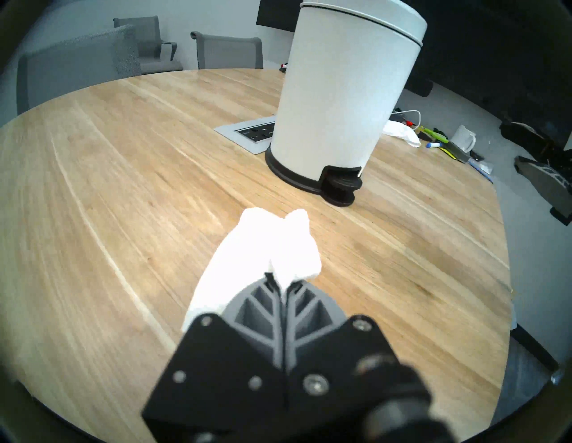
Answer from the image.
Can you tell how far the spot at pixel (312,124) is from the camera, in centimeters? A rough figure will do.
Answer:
29 cm
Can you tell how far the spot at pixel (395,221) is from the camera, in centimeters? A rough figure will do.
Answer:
34 cm
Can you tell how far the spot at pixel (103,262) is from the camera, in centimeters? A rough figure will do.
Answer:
19 cm
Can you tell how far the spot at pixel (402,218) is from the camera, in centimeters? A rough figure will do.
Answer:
35 cm
